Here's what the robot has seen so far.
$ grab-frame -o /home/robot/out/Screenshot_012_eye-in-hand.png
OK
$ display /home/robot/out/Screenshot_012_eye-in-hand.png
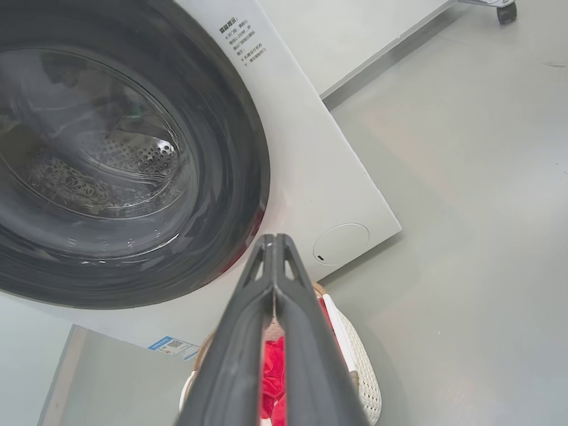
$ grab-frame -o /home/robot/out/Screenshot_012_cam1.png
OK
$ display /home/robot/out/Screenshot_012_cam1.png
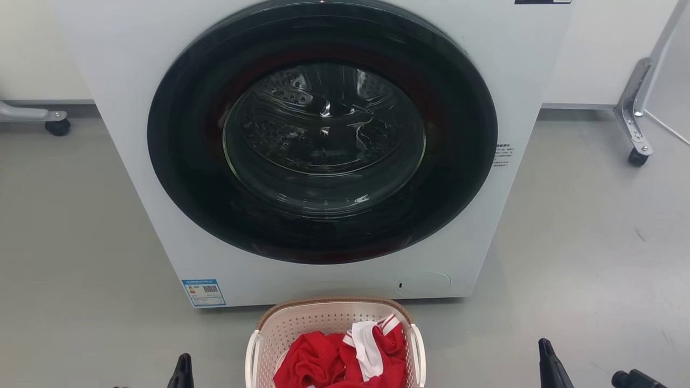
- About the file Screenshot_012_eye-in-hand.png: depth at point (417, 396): 419 millimeters
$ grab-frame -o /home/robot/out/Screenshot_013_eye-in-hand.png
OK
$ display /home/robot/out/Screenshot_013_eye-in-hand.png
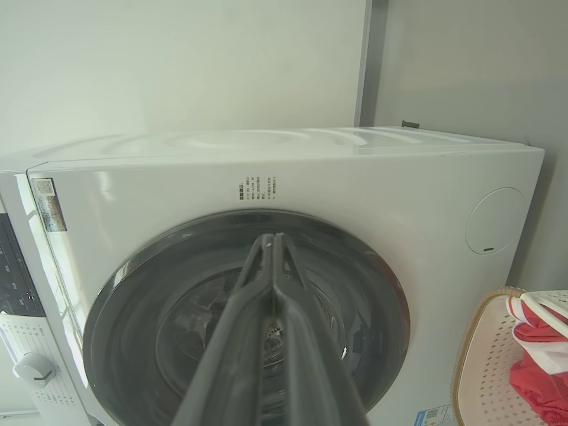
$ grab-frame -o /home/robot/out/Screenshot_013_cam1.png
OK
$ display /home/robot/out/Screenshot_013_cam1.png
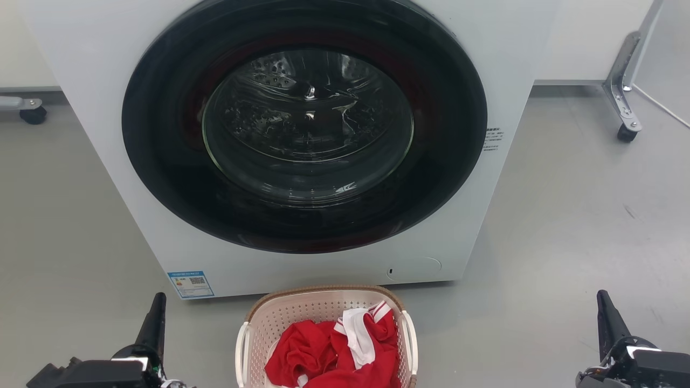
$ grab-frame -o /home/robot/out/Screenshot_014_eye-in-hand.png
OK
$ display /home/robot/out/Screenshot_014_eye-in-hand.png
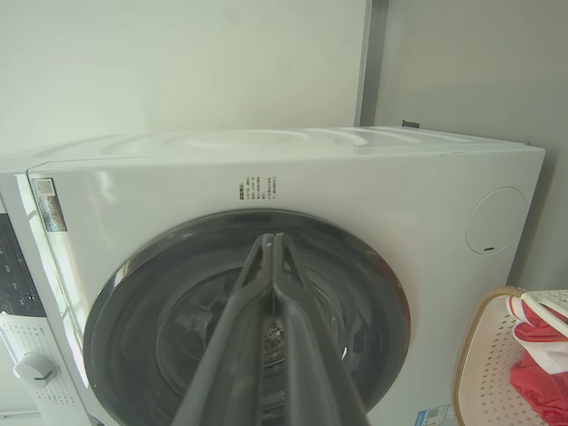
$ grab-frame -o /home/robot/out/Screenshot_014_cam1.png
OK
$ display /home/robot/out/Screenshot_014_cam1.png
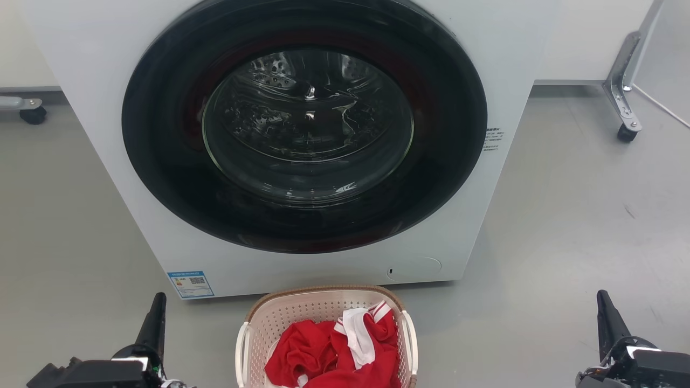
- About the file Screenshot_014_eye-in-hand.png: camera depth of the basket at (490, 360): 443 millimeters
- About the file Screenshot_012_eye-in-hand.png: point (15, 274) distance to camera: 447 millimeters
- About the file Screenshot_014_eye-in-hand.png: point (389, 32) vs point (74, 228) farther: point (389, 32)
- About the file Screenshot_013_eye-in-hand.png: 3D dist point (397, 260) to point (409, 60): 663 millimeters
